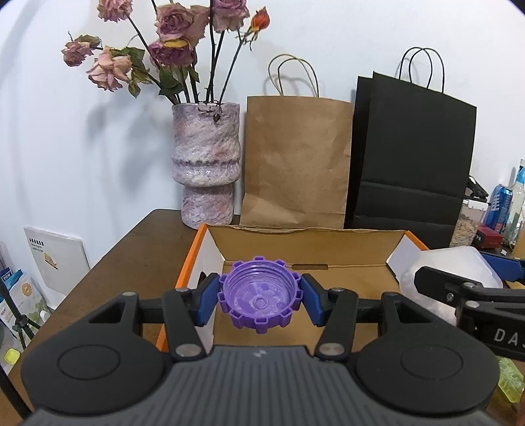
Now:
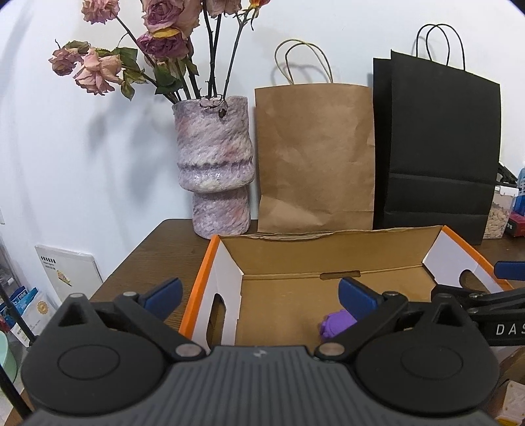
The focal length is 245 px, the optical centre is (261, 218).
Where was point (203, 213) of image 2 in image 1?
[192, 205]
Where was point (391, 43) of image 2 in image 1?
[375, 64]
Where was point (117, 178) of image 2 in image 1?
[112, 167]
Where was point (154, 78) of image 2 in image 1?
[159, 79]
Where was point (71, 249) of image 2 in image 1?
[60, 233]
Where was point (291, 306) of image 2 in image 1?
hidden
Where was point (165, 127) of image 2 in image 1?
[162, 125]
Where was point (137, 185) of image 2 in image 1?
[131, 176]
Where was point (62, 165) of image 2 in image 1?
[60, 151]
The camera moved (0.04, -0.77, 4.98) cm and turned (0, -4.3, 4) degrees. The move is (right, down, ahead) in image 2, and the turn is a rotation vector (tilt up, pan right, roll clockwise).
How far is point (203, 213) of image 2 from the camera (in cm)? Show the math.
In image 1: (192, 205)
Lens distortion: small
Without the rotation = (192, 205) rotated by (0, 4.3, -4) degrees = (211, 209)
Shift in x = 211 - 203 = 8 px, too small to triangulate
Estimated depth ≈ 41.3 cm
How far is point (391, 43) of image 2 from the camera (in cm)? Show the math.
In image 1: (375, 64)
Lens distortion: too large to triangulate
Estimated depth ≈ 33.3 cm
